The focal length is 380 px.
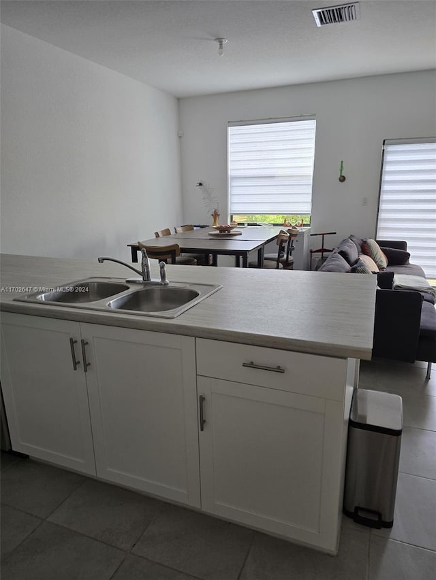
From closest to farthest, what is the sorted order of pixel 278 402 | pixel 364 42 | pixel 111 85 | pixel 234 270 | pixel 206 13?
pixel 278 402, pixel 234 270, pixel 206 13, pixel 364 42, pixel 111 85

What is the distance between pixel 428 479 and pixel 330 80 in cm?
533

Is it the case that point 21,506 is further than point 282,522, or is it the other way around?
point 21,506

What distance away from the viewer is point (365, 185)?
5.57 metres

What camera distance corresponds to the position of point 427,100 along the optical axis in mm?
5082

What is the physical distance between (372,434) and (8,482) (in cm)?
166

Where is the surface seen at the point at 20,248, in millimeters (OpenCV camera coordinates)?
(-1904, -401, 3689)

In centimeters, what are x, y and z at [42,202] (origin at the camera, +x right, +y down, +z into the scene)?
(-177, -89, 387)

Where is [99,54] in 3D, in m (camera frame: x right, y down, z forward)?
(-1.28, -2.54, 4.12)

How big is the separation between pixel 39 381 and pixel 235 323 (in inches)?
38.2

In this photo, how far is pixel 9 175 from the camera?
3477 mm

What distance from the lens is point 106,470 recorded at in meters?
1.65

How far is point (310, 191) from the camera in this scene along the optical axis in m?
5.94

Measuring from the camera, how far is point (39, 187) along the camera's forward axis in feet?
12.5

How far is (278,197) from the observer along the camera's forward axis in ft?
20.2

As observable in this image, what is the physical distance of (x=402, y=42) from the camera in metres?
3.94

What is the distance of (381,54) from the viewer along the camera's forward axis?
14.2 feet

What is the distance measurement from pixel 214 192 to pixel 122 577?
19.0ft

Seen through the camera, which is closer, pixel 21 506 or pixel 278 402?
pixel 278 402

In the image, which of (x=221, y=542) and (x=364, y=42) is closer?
(x=221, y=542)

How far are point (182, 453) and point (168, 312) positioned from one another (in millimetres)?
547

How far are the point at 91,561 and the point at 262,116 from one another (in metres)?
5.92

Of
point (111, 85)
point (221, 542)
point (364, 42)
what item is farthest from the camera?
point (111, 85)
